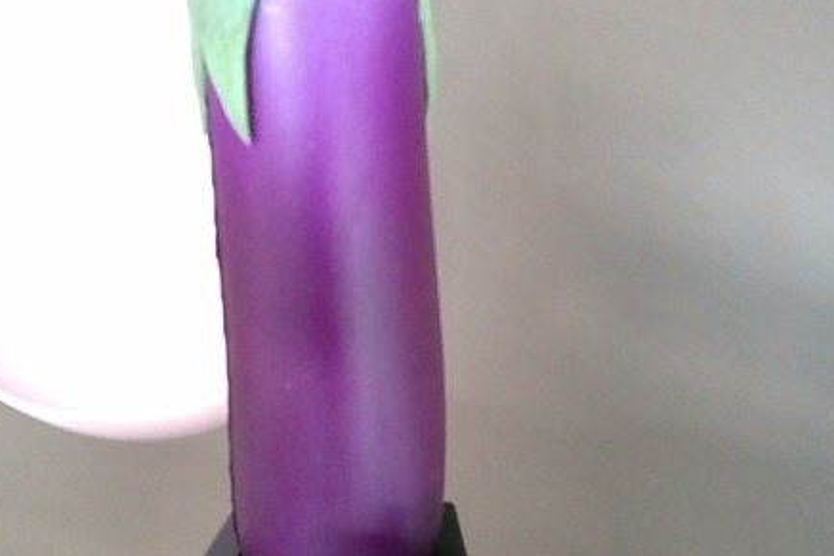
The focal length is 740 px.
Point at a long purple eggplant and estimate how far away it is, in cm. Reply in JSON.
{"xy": [313, 52], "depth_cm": 10.2}
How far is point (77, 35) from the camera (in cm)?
27.6
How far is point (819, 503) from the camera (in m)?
0.293
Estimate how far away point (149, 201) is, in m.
0.287
